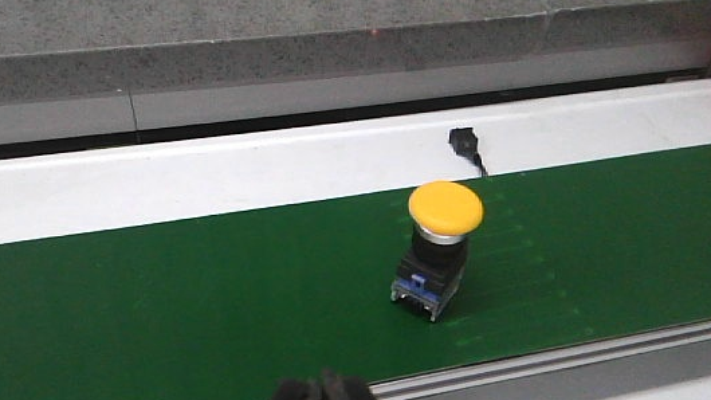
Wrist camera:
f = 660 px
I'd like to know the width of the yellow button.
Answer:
The yellow button: about 35 millimeters.
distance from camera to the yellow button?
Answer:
Maybe 327 millimeters.
